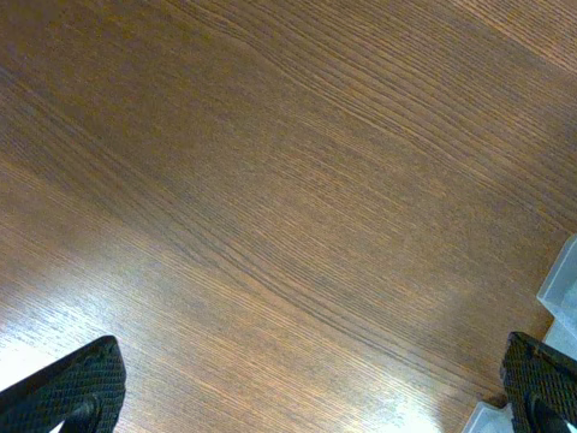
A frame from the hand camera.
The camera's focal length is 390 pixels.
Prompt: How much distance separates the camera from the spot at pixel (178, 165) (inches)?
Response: Looks like 13.0 in.

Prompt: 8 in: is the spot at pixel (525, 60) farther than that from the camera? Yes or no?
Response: yes

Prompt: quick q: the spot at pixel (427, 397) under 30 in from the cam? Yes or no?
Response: yes

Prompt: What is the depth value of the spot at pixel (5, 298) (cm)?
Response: Looks like 36.8 cm.

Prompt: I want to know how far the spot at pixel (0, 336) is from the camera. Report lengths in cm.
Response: 37.4 cm or so.

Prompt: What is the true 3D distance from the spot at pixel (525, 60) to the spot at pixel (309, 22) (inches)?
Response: 6.6 in

